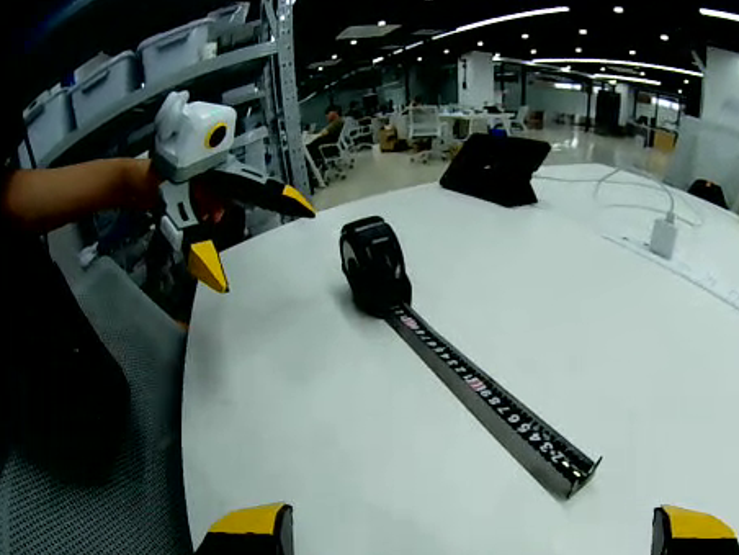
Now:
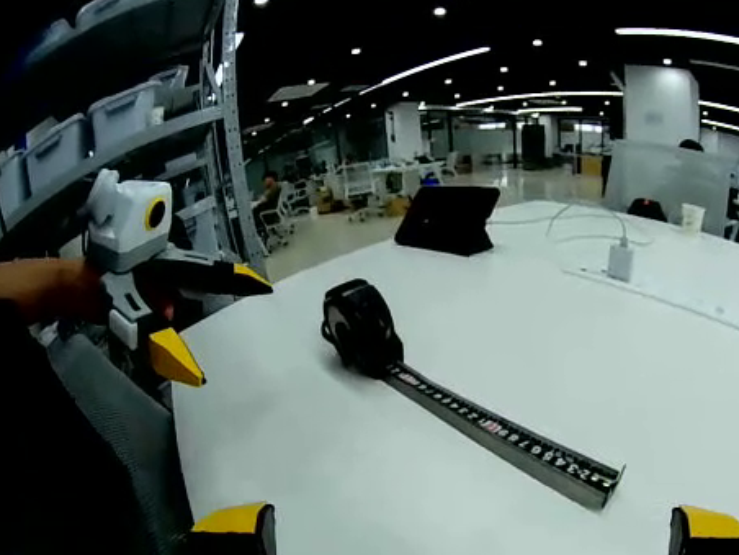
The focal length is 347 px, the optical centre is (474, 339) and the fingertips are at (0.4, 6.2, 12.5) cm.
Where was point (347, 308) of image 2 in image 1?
[358, 244]
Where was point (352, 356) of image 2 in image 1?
[358, 292]
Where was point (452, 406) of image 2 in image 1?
[443, 356]
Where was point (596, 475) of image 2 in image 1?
[568, 461]
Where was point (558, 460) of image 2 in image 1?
[533, 435]
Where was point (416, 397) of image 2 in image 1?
[412, 341]
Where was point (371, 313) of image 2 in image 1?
[381, 251]
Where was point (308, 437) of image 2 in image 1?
[303, 367]
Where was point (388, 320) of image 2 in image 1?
[398, 260]
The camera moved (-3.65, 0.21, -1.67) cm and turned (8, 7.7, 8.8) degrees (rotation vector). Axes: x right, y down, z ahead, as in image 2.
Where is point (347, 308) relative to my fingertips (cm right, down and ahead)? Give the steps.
Same point in image 1: (358, 244)
Lens distortion: small
With the camera's turn undone = (358, 244) rotated by (-8, -7.7, -8.8) degrees = (297, 313)
Parallax in x = 297 − 347 = -50 px
Pixels from centre = 297 − 474 = -177 px
Depth = (focal length × move right − pixels from centre × move ahead) ÷ parallax = (347 × (-3.65) − (-177) × (-1.67)) ÷ (-50) = (-1266.55 − 295.59) ÷ (-50) = -1562.14 ÷ (-50) = 31.2 cm
Right of the camera ≈ -11.9 cm
Down from the camera ≈ -2.9 cm
Offset = (right, down, depth) − fingertips = (-11.9, -2.9, 31.2) − (0.4, 6.2, 12.5) = (-12.3, -9.1, 18.7) cm
Between the fingers? no
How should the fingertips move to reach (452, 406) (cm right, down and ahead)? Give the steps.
Same point in image 1: (443, 356)
Lens distortion: small
With the camera's turn undone = (443, 356) rotated by (-8, -7.7, -8.8) degrees = (401, 414)
Parallax in x = 401 − 452 = -51 px
Pixels from centre = 401 − 474 = -73 px
Depth = (focal length × move right − pixels from centre × move ahead) ÷ parallax = (347 × (-3.65) − (-73) × (-1.67)) ÷ (-51) = (-1266.55 − 121.91) ÷ (-51) = -1388.46 ÷ (-51) = 27.2 cm
Right of the camera = (x − centre x) × depth ÷ focal length = (452 − 474) × 27.2 ÷ 347 = -1.7 cm
Down from the camera = (y − centre y) × depth ÷ focal length = (406 − 339) × 27.2 ÷ 347 = 5.3 cm
Offset = (right, down, depth) − fingertips = (-1.7, 5.3, 27.2) − (0.4, 6.2, 12.5) = (-2.1, -0.9, 14.7) cm
Between the fingers? no
